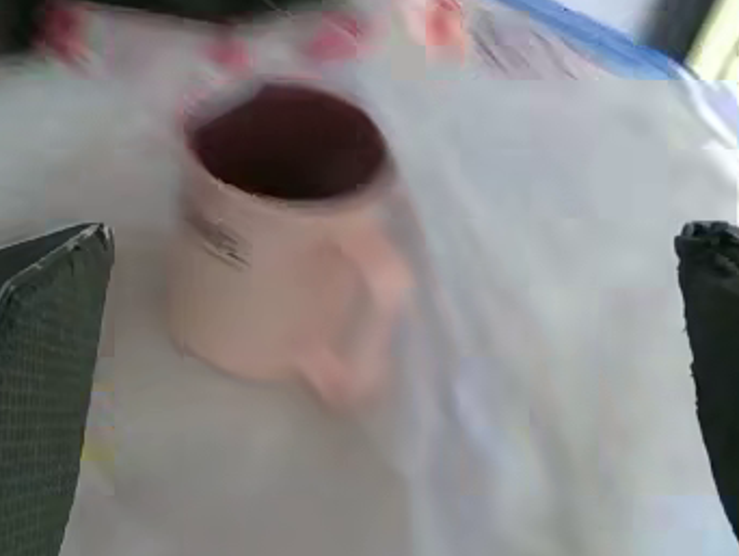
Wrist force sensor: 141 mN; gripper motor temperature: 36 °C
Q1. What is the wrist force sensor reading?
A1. The wrist force sensor reads 141 mN.

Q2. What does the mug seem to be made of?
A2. It looks like it's made of ceramic.

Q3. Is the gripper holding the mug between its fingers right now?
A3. No, it isn't.

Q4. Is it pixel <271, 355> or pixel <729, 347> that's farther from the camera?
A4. pixel <271, 355>

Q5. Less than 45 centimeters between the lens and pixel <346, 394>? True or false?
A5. true

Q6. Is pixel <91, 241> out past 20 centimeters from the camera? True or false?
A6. false

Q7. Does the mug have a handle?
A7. Yes, it does.

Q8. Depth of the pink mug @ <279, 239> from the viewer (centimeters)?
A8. 27.2

